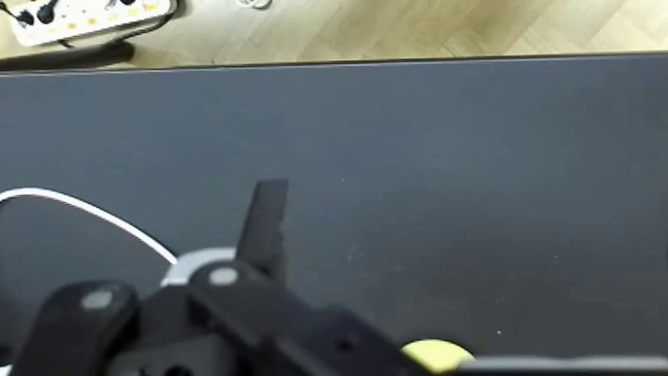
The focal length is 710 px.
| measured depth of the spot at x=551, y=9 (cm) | 133.3 |
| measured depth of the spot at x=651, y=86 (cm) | 49.2 |
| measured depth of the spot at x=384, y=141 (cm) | 53.6 |
